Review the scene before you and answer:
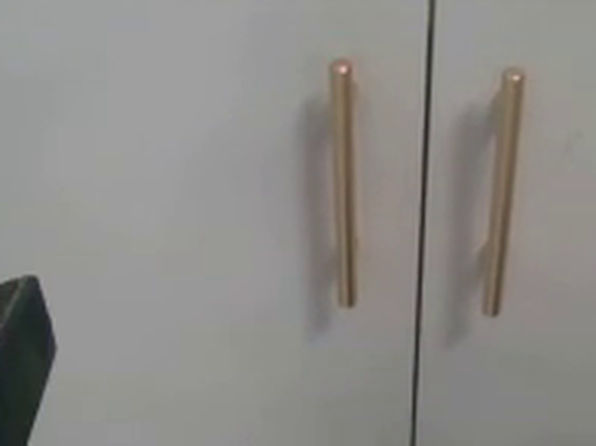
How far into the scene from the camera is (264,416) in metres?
0.61

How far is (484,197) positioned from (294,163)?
0.09 m

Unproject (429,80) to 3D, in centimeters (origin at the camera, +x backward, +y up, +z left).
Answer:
(-45.7, 6.3, -6.0)

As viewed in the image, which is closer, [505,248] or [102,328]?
[505,248]

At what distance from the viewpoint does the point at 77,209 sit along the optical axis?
1.724ft

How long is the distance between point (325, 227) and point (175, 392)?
0.16m

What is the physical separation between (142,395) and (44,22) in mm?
244

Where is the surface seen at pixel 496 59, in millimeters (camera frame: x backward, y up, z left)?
(-444, 71, -88)

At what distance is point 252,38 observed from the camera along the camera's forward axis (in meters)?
0.45

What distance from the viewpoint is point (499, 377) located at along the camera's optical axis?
0.56 meters

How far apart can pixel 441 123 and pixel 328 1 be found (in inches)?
3.05

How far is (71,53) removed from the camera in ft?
1.55

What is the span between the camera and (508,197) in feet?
1.49

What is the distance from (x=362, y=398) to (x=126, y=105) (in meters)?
0.23

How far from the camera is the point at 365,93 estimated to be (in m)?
0.46

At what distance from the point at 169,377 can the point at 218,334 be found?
0.165ft

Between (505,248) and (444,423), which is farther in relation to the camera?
(444,423)

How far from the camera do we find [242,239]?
0.52 m

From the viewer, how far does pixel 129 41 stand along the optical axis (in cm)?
46.2

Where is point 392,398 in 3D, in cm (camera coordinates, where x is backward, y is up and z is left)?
(-58.5, -10.6, -5.7)
